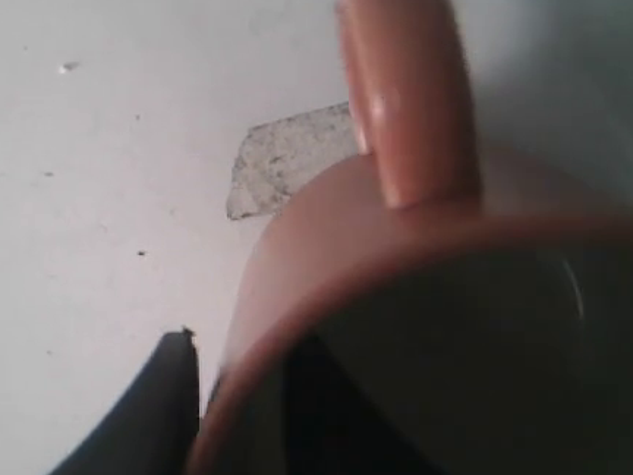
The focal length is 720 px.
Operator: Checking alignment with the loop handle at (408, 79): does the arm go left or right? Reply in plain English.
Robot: Right for the loop handle at (408, 79).
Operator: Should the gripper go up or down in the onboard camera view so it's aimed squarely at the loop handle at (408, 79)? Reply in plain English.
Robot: Camera frame says up.
